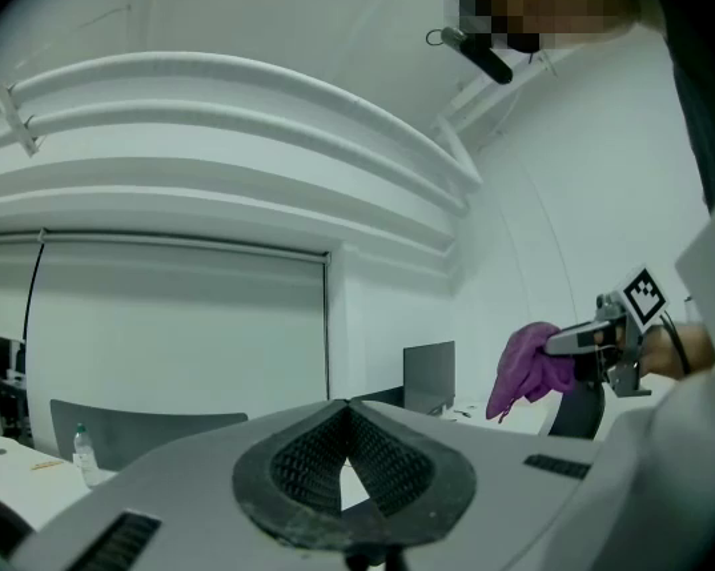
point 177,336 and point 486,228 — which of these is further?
point 486,228

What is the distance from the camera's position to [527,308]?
1.111m

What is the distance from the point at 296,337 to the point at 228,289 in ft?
1.387

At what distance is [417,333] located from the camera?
1.198 meters

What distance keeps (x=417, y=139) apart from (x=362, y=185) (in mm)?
443

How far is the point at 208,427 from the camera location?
1.532 feet

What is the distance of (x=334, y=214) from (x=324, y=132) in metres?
0.448

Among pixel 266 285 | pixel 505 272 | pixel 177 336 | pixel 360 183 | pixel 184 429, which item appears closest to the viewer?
pixel 184 429

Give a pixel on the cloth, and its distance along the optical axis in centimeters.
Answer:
(525, 365), 24.3 centimeters

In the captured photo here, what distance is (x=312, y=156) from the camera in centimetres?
98.3

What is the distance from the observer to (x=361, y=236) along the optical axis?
3.737 ft

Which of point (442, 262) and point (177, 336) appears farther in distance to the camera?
point (442, 262)

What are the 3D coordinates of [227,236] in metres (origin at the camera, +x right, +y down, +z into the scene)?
(-0.655, -0.261, 0.894)

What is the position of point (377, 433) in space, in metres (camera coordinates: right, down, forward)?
(0.009, 0.064, 0.074)

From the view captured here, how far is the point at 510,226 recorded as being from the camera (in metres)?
1.267

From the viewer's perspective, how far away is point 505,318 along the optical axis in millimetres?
1217

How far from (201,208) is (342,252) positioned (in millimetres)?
712

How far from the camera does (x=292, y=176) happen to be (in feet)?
2.884
